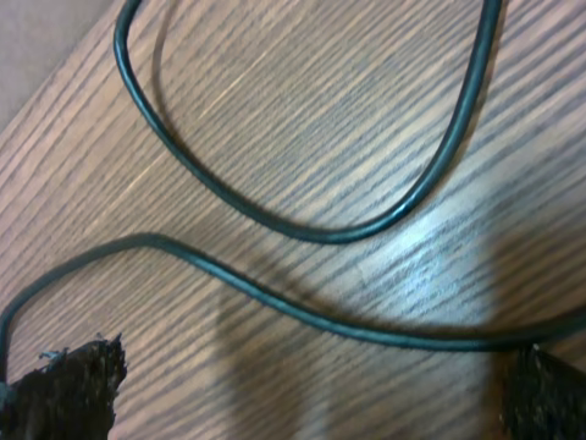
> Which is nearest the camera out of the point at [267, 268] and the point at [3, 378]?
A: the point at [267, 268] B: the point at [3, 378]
A: the point at [267, 268]
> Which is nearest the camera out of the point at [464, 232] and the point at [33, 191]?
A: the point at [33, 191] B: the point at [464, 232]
B: the point at [464, 232]
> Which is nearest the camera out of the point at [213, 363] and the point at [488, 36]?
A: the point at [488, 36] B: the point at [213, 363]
A: the point at [488, 36]
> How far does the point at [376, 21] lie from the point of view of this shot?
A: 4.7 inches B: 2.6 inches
A: 4.7 inches
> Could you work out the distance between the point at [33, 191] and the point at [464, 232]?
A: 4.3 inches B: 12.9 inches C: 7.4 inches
C: 7.4 inches
